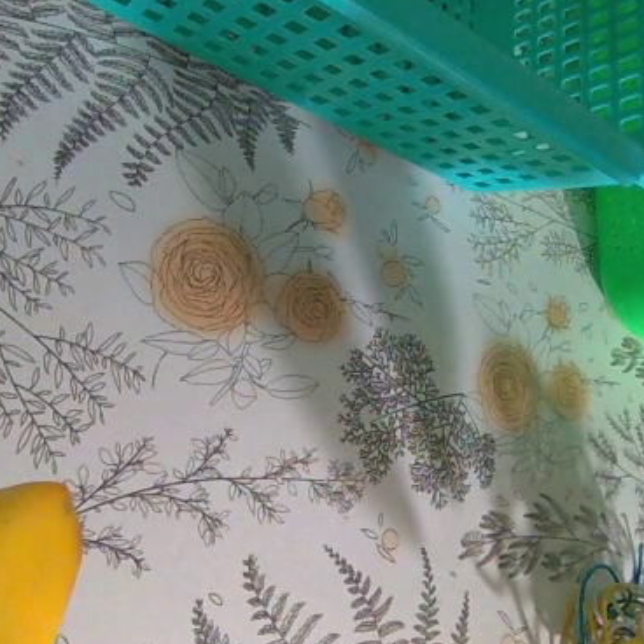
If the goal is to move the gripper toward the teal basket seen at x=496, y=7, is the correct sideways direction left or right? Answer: Right
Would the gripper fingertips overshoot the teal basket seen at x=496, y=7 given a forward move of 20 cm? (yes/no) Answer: No
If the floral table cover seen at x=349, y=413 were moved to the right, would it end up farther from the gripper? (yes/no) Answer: No
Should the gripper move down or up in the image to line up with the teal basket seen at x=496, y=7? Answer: Up
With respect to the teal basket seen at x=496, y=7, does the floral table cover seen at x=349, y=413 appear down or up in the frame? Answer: Down
